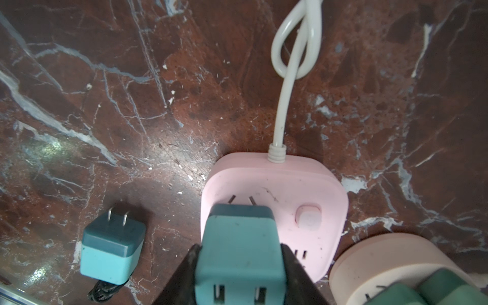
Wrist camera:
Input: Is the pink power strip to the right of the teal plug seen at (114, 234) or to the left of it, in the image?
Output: right
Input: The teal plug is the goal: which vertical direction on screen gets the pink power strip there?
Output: down
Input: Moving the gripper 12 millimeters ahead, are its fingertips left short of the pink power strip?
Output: yes
